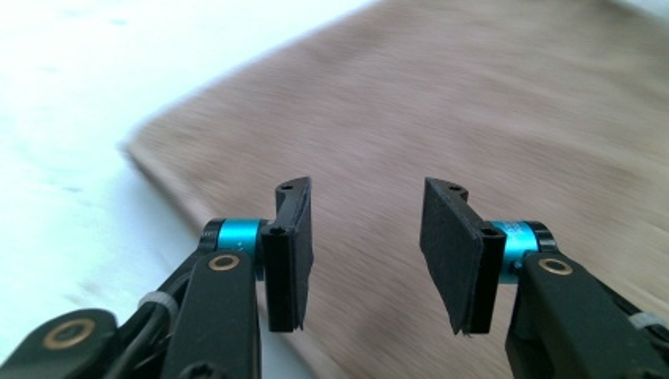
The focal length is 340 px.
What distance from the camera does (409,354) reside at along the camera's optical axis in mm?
131

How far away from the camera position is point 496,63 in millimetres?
240

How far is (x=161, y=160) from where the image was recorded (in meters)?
0.175

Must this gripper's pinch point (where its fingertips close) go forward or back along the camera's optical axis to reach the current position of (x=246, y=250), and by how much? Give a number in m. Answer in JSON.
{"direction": "back", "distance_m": 0.035}

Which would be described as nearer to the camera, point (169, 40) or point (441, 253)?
point (441, 253)

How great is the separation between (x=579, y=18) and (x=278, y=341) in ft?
1.116

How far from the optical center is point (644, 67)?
0.819 ft

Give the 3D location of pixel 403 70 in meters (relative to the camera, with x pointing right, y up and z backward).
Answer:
(0.046, 0.080, -0.229)

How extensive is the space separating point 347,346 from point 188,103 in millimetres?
158

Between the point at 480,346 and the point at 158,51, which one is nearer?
the point at 480,346

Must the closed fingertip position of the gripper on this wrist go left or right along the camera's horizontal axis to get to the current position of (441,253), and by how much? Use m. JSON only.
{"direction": "right", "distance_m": 0.019}

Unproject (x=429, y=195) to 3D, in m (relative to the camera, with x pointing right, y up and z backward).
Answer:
(0.029, -0.002, -0.103)

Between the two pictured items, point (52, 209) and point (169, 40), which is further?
point (169, 40)

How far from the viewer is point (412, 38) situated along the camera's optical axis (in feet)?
0.823

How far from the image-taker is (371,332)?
134mm

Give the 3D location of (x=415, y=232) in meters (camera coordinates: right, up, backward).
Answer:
(0.038, -0.020, -0.161)

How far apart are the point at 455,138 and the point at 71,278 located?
7.77 inches

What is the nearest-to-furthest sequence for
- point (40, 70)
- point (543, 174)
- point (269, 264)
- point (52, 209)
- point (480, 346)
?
point (269, 264), point (480, 346), point (52, 209), point (543, 174), point (40, 70)

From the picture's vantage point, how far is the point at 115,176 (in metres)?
0.168

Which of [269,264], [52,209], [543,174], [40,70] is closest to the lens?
[269,264]

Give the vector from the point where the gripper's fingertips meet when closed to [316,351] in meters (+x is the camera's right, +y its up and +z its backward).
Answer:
(-0.017, -0.054, -0.016)

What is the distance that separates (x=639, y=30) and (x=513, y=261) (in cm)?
32.6

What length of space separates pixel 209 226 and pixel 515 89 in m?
0.221

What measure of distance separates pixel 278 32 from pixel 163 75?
8.4 centimetres

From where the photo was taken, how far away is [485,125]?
0.670 feet

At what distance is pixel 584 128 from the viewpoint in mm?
209

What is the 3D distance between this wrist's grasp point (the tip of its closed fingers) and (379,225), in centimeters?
5.1
